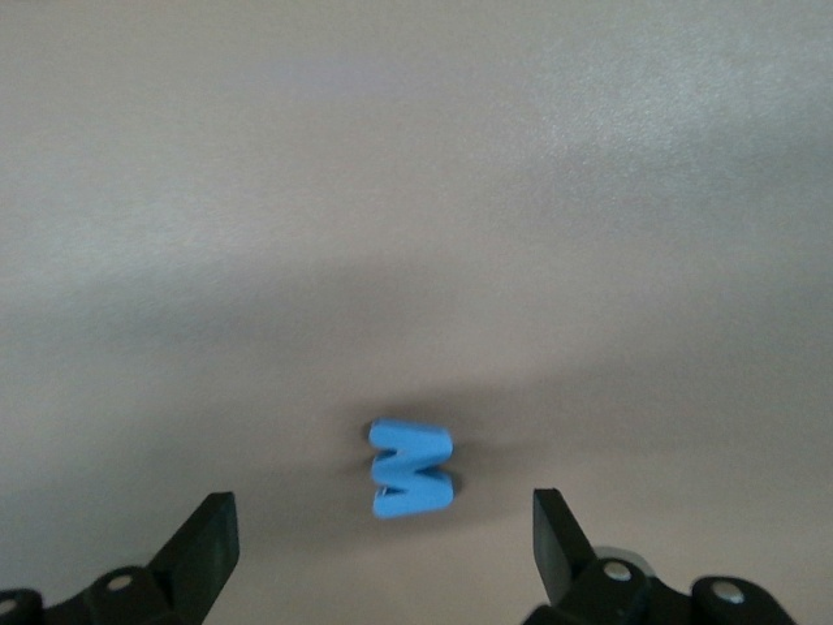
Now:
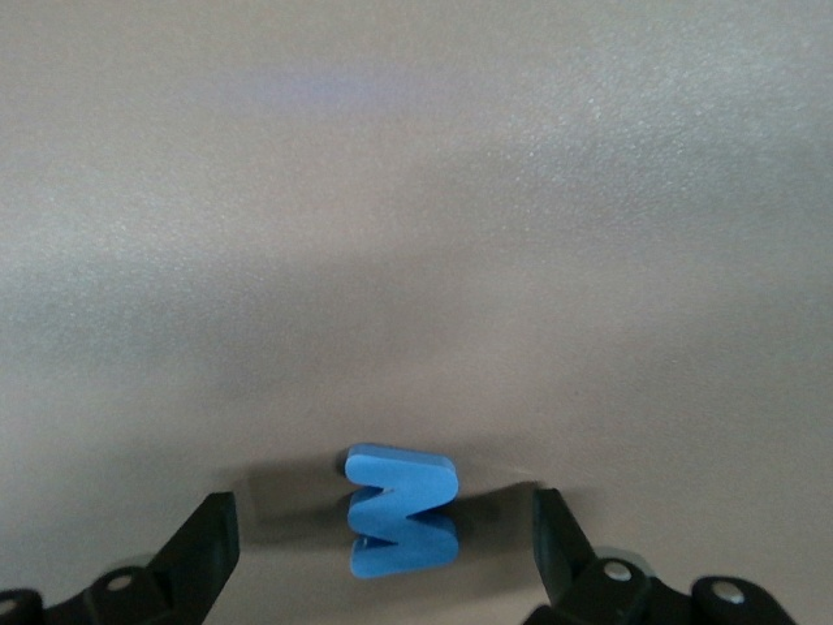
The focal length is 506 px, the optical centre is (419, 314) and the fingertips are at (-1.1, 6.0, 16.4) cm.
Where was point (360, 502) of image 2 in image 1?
[379, 461]
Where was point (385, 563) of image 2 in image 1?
[401, 506]
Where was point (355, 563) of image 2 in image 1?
[377, 507]
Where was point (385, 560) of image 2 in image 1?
[400, 504]
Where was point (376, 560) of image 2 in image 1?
[393, 505]
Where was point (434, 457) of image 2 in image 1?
[435, 428]
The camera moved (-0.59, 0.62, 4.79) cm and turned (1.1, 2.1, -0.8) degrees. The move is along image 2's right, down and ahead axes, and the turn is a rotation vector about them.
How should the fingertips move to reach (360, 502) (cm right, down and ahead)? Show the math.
In image 1: (379, 461)
Lens distortion: small
Without the rotation = (379, 461) rotated by (-1.1, -2.1, 0.8) degrees = (358, 471)
Disparity in y = 471 - 502 = -31 px
Pixels from centre = 471 - 314 = 157 px
Depth = (focal length * move down - pixels from centre * move ahead) / disparity = (506 * 0.62 - 157 * 4.79) / (-31) = (313.72 - 752.03) / (-31) = -438.31 / (-31) = 14.1 cm
Right of the camera = (x - centre x) * depth / focal length = (360 - 419) * 14.1 / 506 = -1.6 cm
Down from the camera = (y - centre y) * depth / focal length = (502 - 314) * 14.1 / 506 = 5.2 cm
Offset = (right, down, depth) - fingertips = (-1.6, 5.2, 14.1) - (-1.1, 6.0, 16.4) = (-0.5, -0.8, -2.3) cm
Would the fingertips close on that exact spot? yes
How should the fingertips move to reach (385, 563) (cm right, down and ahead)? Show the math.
In image 1: (401, 506)
Lens distortion: small
Without the rotation = (401, 506) rotated by (-1.1, -2.1, 0.8) degrees = (379, 517)
Disparity in y = 517 - 563 = -46 px
Pixels from centre = 517 - 314 = 203 px
Depth = (focal length * move down - pixels from centre * move ahead) / disparity = (506 * 0.62 - 203 * 4.79) / (-46) = (313.72 - 972.37) / (-46) = -658.65 / (-46) = 14.3 cm
Right of the camera = (x - centre x) * depth / focal length = (385 - 419) * 14.3 / 506 = -1.0 cm
Down from the camera = (y - centre y) * depth / focal length = (563 - 314) * 14.3 / 506 = 7.0 cm
Offset = (right, down, depth) - fingertips = (-1.0, 7.0, 14.3) - (-1.1, 6.0, 16.4) = (0.1, 1.0, -2.1) cm
Would the fingertips close on that exact spot? yes
